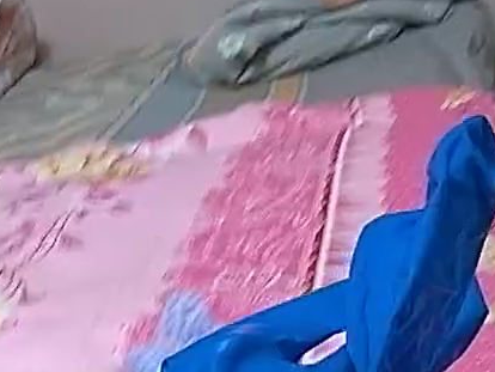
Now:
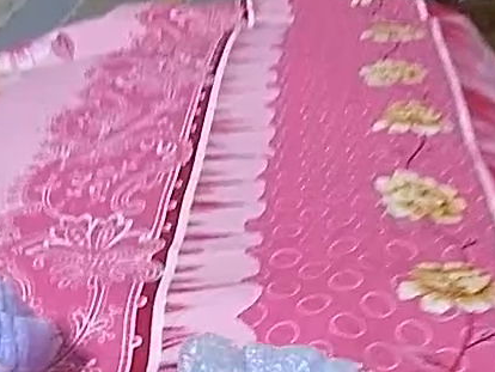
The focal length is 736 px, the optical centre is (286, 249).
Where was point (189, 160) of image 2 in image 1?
[321, 229]
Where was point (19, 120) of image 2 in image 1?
[173, 196]
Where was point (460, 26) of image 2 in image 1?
out of view
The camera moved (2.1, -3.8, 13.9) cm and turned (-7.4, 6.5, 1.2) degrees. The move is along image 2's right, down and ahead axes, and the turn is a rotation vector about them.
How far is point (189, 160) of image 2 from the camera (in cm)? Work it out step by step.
In image 1: (321, 229)
Lens distortion: small
Corrected for the turn = (321, 229) rotated by (7.4, -6.5, -1.2) degrees = (236, 133)
Disparity in x = 236 − 189 = 47 px
Pixels from centre = 236 − 286 = -50 px
Depth = (focal length × move right − pixels from centre × move ahead) / disparity = (736 × 2.1 − (-50) × 13.9) / 47 = (1545.6 − (-695)) / 47 = 2240.6 / 47 = 47.7 cm
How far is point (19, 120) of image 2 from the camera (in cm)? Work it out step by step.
In image 1: (173, 196)
Lens distortion: too large to triangulate
Estimated depth ≈ 57.4 cm
